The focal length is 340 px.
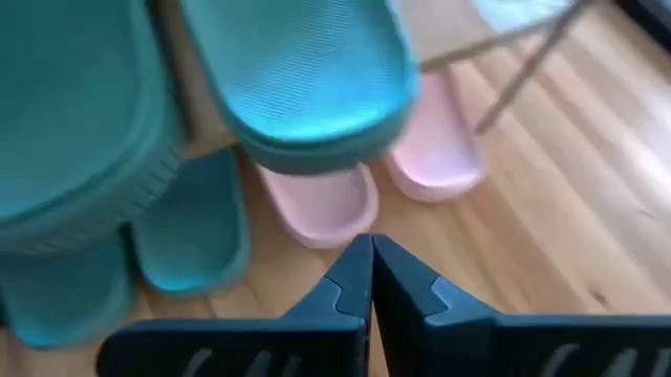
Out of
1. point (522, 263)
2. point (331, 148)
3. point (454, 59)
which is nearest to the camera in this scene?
point (331, 148)

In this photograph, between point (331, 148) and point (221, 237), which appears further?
point (221, 237)

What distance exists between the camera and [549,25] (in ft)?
0.594

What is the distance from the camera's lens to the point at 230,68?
128 millimetres

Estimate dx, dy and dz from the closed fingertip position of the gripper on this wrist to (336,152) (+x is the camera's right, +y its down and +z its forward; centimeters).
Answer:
(-1.3, -3.1, 1.1)

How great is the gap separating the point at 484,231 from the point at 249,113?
23.1cm

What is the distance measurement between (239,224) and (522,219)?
232 millimetres

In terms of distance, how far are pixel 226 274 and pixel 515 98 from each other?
30.2cm

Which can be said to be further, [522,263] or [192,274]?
[522,263]

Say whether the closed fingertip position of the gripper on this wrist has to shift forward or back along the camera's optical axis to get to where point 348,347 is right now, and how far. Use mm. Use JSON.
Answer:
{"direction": "back", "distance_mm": 74}

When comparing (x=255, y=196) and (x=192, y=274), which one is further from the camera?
(x=255, y=196)

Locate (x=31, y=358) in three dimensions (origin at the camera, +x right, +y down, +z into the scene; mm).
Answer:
(-224, 123, 243)

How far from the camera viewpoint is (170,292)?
233 mm

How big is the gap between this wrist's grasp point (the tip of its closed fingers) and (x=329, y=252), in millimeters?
170

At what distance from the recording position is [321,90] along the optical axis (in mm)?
123

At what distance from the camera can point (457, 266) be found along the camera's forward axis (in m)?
0.272

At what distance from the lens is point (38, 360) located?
0.797ft

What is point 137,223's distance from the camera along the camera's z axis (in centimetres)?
25.2

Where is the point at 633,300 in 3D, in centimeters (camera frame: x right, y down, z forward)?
(23.2, 8.9, 26.8)

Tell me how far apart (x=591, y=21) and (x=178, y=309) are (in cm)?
49.0

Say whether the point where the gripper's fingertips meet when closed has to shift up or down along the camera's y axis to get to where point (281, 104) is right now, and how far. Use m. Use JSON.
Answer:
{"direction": "up", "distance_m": 0.049}

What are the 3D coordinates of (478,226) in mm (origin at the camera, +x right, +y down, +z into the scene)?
(114, 31, 283)

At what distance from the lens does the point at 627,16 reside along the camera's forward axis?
36.3 cm

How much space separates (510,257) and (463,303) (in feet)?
0.798

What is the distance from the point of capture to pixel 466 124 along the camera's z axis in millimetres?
293

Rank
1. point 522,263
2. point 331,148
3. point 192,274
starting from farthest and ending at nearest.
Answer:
1. point 522,263
2. point 192,274
3. point 331,148

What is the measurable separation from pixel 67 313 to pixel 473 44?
30.6 cm
